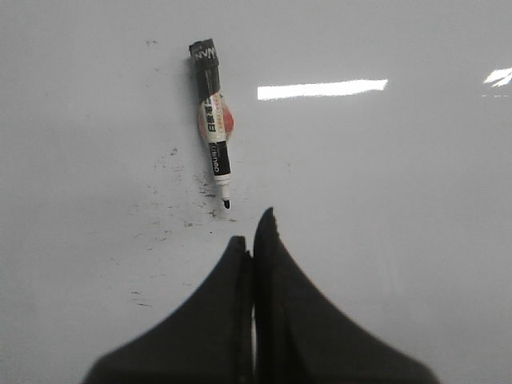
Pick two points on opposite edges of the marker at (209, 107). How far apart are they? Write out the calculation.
Actual size ≈ 12.9 cm
Edges: (201, 41), (222, 200)
Size in the image = √((222 − 201)² + (200 − 41)²) = 160 px
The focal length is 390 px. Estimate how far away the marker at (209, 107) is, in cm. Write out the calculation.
Distance from the camera = focal length × actual size / size in the image = 390 × 12.9 / 160 = 31.4 cm
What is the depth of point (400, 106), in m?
0.35
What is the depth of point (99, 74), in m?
0.33
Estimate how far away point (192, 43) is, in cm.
32.8
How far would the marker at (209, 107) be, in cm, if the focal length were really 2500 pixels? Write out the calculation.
Distance from the camera = focal length × actual size / size in the image = 2500 × 12.9 / 160 = 201.6 cm
